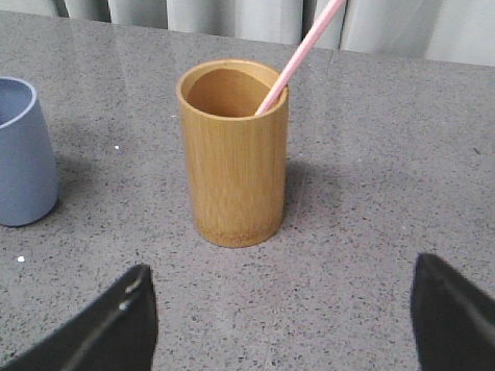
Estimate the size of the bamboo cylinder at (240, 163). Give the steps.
Physical size ~ 14.6 cm
Endpoints: (228, 60), (251, 244)
Size in pixels = sqrt((251 - 228)**2 + (244 - 60)**2) = 185 px
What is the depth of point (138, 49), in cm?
66.9
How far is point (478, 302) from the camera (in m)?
0.090
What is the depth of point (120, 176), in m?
0.479
